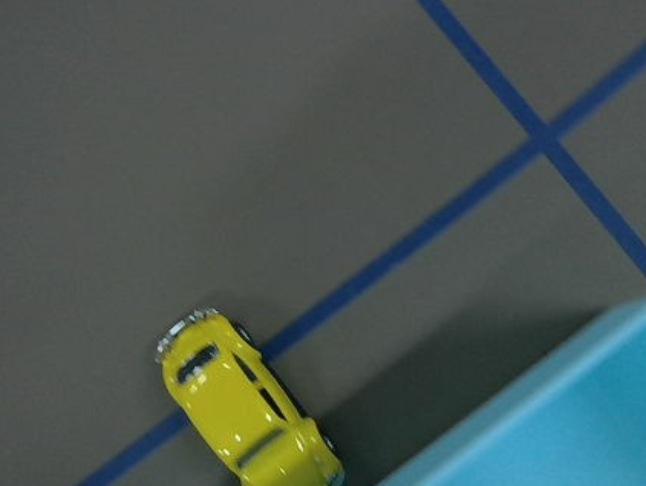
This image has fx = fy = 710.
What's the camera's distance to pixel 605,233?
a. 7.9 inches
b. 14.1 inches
b
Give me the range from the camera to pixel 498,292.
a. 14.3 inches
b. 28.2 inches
a
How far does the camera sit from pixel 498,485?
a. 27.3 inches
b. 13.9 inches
b
